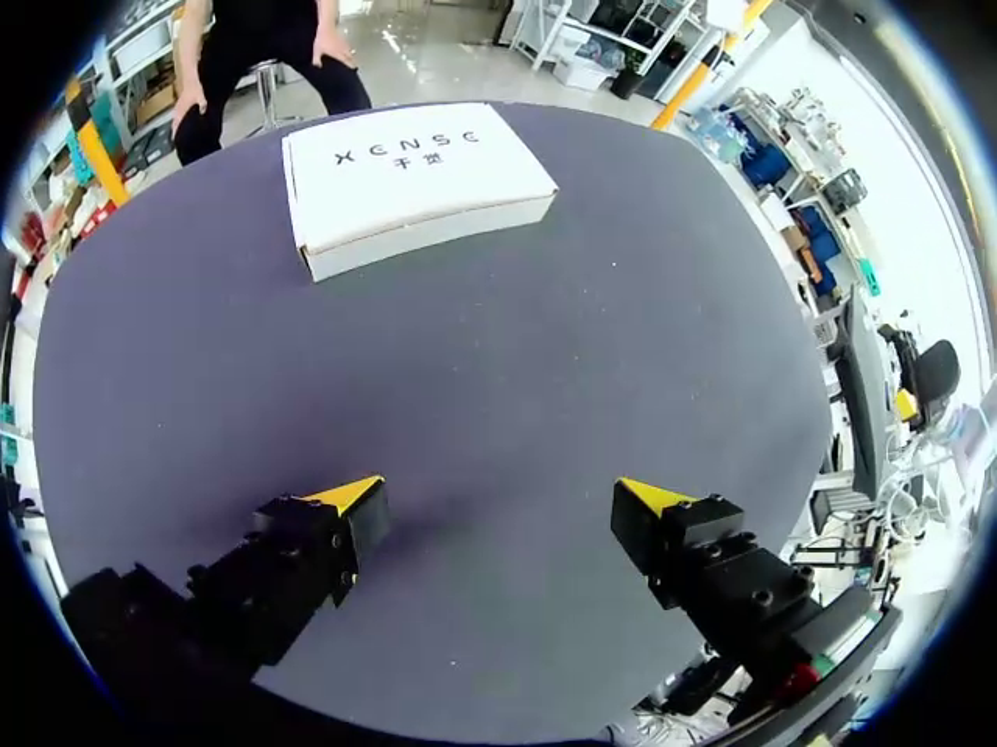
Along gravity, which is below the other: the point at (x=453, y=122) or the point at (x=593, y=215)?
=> point at (x=593, y=215)
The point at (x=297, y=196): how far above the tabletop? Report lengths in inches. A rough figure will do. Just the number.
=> 2
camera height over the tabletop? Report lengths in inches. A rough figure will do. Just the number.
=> 8
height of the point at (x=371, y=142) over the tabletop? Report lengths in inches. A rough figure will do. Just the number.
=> 2
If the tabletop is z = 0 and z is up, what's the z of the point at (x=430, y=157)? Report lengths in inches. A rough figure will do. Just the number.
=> 2
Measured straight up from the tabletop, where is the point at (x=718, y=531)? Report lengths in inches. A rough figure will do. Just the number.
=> 6
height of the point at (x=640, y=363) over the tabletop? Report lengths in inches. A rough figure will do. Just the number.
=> 0
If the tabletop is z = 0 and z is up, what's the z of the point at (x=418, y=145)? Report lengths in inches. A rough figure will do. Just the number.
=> 2
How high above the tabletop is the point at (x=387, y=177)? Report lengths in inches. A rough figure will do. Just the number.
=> 2
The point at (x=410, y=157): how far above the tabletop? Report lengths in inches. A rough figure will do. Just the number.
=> 2
